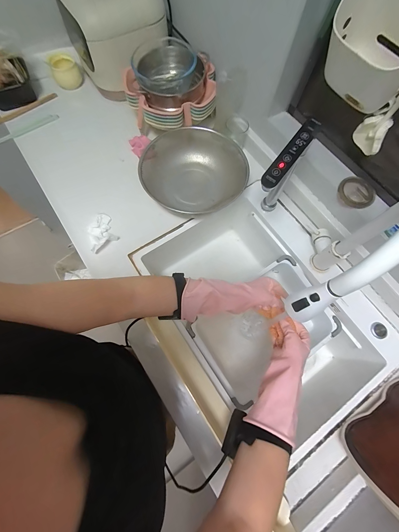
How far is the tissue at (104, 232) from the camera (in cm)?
62.7
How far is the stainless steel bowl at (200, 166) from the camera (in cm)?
67.4
